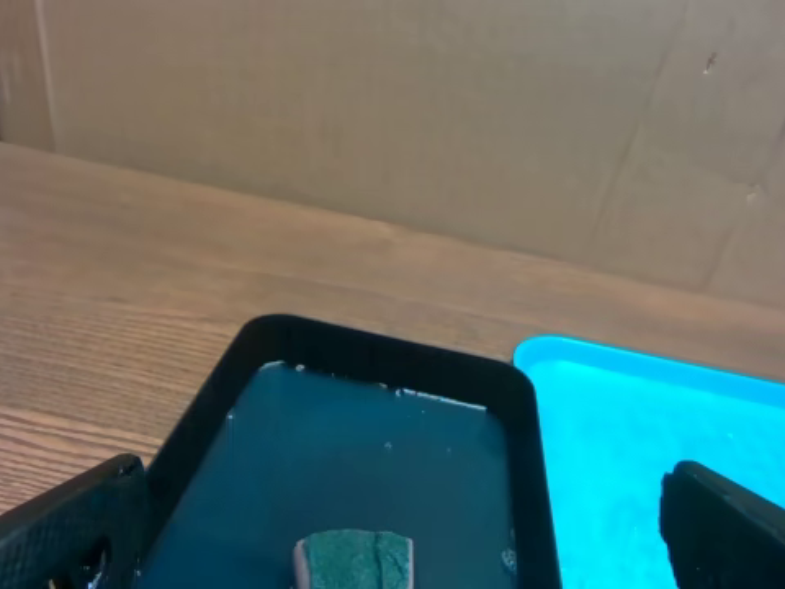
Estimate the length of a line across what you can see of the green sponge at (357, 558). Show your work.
True size ≈ 5.0 cm
Edge pixels: (295, 558), (412, 558)
Size in pixels = 412 − 295 = 117 px
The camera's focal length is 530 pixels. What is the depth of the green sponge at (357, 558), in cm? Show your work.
Distance = focal length × true size ÷ size in pixels = 530 × 5.0 ÷ 117 = 22.6 cm
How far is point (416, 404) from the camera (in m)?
0.35
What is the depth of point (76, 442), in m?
0.28
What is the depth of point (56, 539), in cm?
7.0
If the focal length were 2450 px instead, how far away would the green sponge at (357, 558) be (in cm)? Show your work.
Distance = focal length × true size ÷ size in pixels = 2450 × 5.0 ÷ 117 = 104.7 cm
